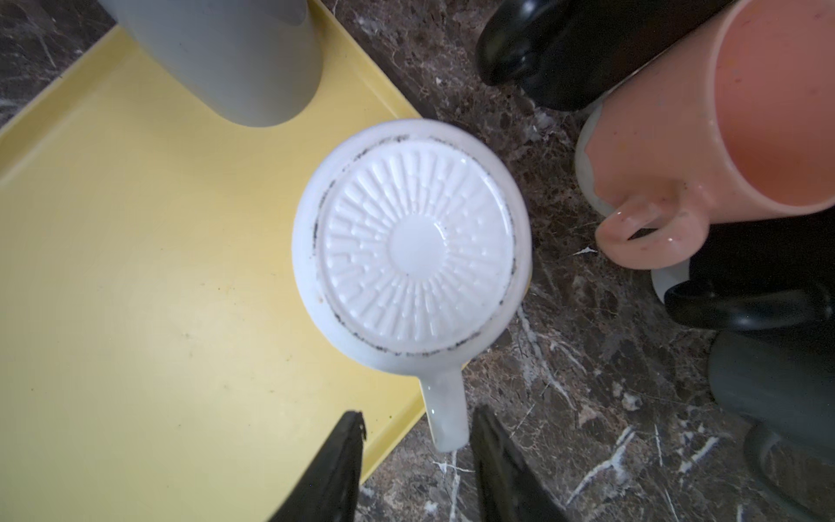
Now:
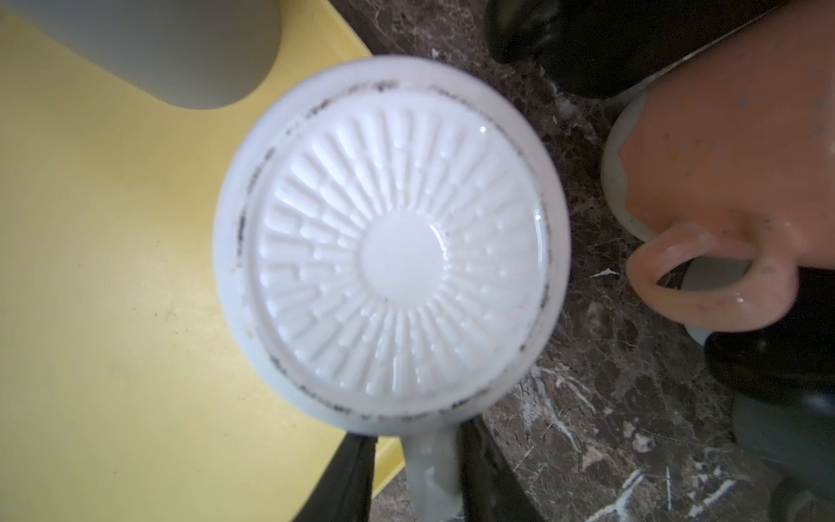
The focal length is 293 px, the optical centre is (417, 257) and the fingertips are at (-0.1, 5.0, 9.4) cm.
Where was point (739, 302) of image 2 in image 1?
[669, 241]
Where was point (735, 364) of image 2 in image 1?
[685, 304]
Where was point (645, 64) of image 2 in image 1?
[600, 83]
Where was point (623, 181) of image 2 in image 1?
[590, 172]
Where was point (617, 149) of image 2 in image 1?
[584, 148]
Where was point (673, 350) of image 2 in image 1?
[649, 317]
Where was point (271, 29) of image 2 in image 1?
[314, 67]
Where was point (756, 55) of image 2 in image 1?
[665, 72]
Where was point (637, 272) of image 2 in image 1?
[604, 239]
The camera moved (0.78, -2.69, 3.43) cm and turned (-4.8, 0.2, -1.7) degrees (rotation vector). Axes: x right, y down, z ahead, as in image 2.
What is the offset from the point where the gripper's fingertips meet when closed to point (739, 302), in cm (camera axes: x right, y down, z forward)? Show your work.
In image 1: (669, 241)
Lens distortion: small
Without the rotation = (669, 241) rotated by (4.8, -0.2, 1.7) degrees = (670, 224)
Disparity in y = 224 - 302 = -78 px
Pixels from centre = 224 - 257 = -33 px
Depth = (focal length * move down - pixels from centre * move ahead) / disparity = (293 * (-2.69) - (-33) * 3.43) / (-78) = (-788.17 - (-113.19)) / (-78) = -674.98 / (-78) = 8.7 cm
Right of the camera ≈ 9.7 cm
Down from the camera ≈ 1.2 cm
From the fingertips = (right, down, depth) - fingertips = (9.7, 1.2, 8.7) - (-0.1, 5.0, 9.4) = (9.8, -3.8, -0.7) cm
Would closing now pinch that exact spot? no
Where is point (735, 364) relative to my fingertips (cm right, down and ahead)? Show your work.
In image 1: (685, 304)
Lens distortion: small
Without the rotation = (685, 304) rotated by (4.8, -0.2, 1.7) degrees = (679, 287)
Disparity in y = 287 - 364 = -77 px
Pixels from centre = 287 - 257 = 30 px
Depth = (focal length * move down - pixels from centre * move ahead) / disparity = (293 * (-2.69) - 30 * 3.43) / (-77) = (-788.17 - 102.9) / (-77) = -891.07 / (-77) = 11.6 cm
Right of the camera ≈ 12.7 cm
Down from the camera ≈ 4.0 cm
From the fingertips = (right, down, depth) - fingertips = (12.7, 4.0, 11.6) - (-0.1, 5.0, 9.4) = (12.8, -1.0, 2.2) cm
Would closing now pinch that exact spot? no
